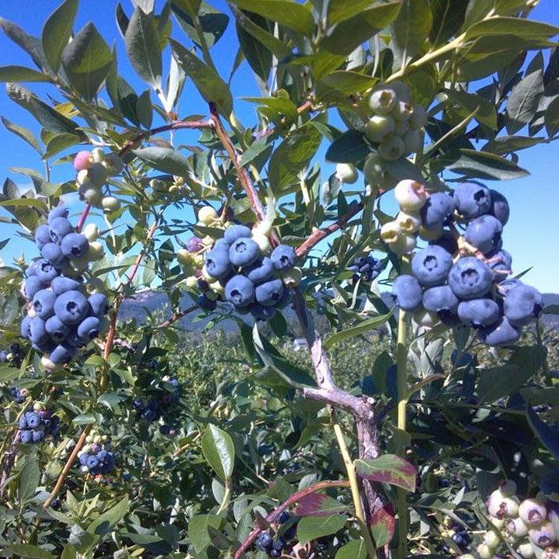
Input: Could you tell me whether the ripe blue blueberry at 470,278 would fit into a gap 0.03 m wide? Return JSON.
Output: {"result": true}
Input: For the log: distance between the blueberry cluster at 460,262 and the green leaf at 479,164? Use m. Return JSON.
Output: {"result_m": 0.063}
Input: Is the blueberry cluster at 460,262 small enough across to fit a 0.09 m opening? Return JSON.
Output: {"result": true}
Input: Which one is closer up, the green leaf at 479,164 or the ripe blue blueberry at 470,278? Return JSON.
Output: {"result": "ripe blue blueberry"}
